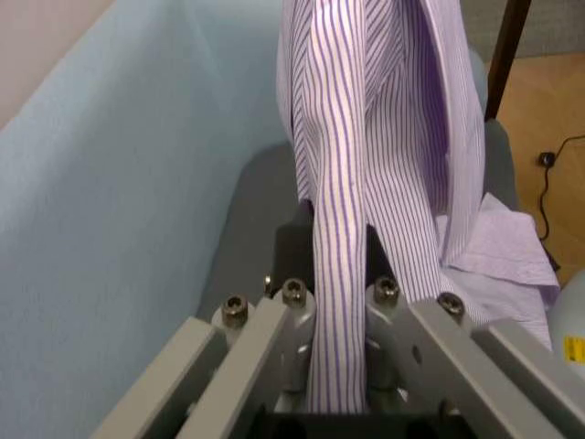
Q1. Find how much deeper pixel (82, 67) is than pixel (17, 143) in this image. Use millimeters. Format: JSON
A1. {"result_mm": 75}

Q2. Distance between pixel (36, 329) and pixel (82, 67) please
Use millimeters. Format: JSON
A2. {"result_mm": 300}

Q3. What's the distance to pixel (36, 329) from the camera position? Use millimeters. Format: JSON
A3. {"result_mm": 369}

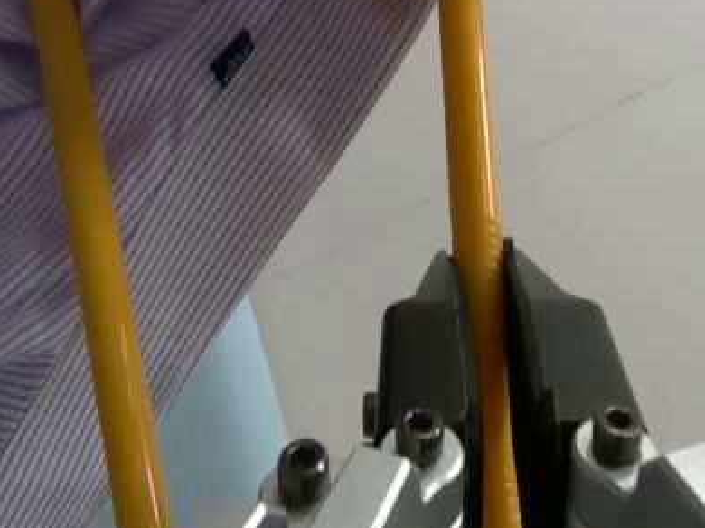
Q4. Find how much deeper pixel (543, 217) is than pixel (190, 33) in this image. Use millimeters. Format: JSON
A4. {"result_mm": 439}

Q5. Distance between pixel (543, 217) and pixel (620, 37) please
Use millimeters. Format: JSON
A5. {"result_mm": 189}

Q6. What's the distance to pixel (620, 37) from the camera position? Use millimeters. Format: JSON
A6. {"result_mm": 639}

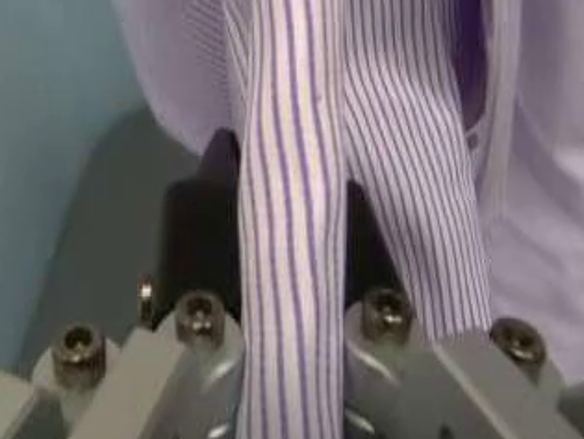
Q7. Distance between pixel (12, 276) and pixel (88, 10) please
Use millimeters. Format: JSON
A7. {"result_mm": 260}

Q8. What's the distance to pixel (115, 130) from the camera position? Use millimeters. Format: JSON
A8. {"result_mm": 798}

